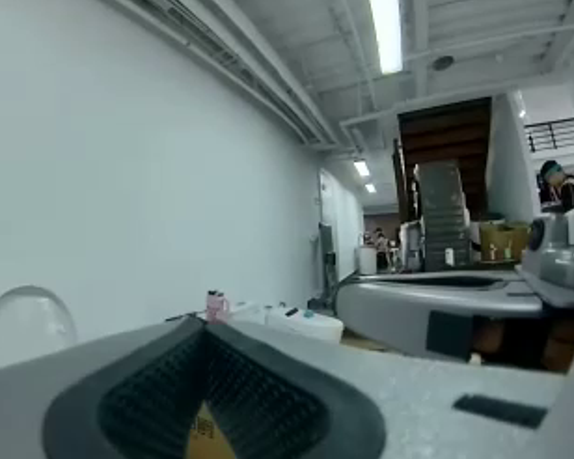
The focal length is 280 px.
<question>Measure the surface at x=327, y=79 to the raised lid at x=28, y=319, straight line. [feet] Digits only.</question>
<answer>10.4</answer>
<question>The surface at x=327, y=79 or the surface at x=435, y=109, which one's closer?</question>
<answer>surface at x=327, y=79</answer>
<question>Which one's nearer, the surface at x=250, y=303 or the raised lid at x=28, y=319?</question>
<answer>raised lid at x=28, y=319</answer>
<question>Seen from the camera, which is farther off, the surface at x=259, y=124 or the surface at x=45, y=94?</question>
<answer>surface at x=259, y=124</answer>
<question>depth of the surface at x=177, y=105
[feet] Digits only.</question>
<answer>5.3</answer>
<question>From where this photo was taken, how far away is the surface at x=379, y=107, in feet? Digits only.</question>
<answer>11.3</answer>
